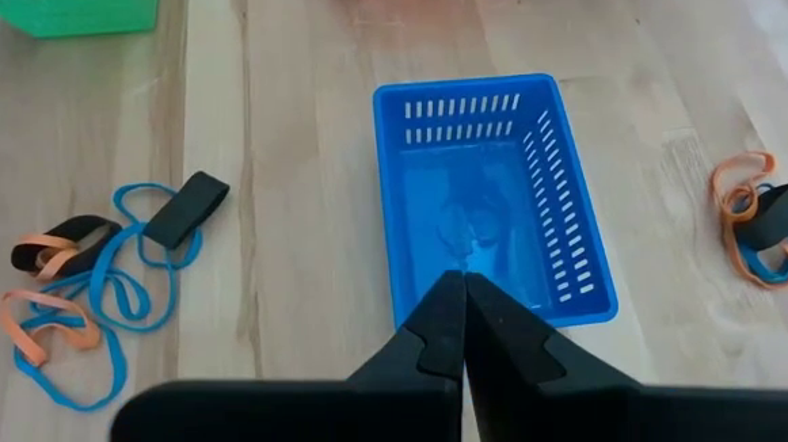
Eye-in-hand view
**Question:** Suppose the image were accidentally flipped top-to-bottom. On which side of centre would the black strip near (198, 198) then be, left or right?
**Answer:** left

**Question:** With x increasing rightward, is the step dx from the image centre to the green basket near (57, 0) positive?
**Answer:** no

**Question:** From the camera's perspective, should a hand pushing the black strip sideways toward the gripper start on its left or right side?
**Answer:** left

